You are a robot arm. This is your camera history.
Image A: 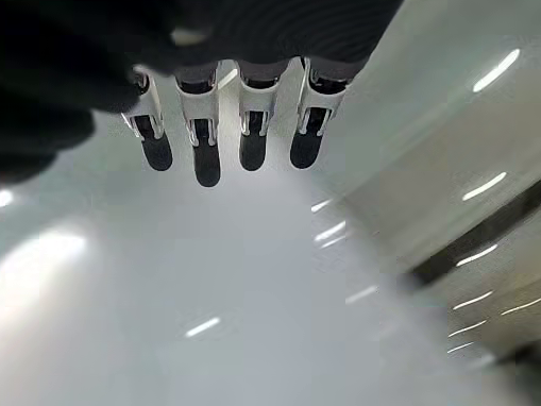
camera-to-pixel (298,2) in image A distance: 6.8 cm
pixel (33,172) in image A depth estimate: 6.4 cm
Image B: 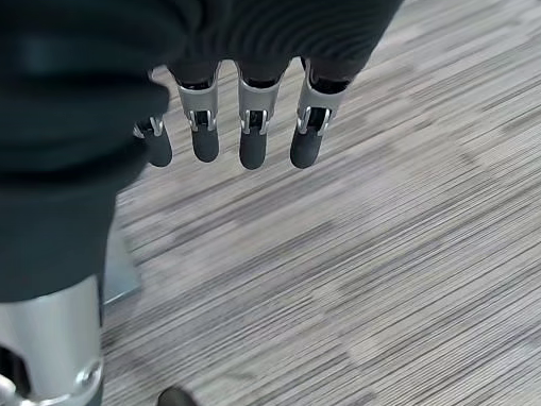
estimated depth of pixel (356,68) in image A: 9.6 cm
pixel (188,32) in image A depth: 6.3 cm
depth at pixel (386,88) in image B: 80.7 cm
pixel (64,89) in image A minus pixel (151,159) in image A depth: -11.0 cm
